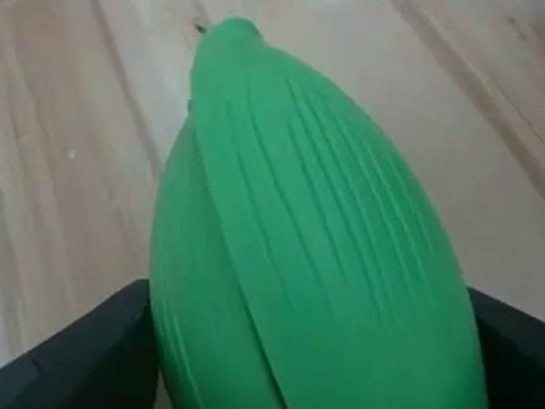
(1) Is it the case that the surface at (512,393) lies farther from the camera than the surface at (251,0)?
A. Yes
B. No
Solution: B. No
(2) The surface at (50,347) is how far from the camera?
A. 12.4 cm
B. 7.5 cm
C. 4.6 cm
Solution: B. 7.5 cm
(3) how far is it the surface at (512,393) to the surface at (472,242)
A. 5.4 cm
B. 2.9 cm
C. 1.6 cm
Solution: A. 5.4 cm
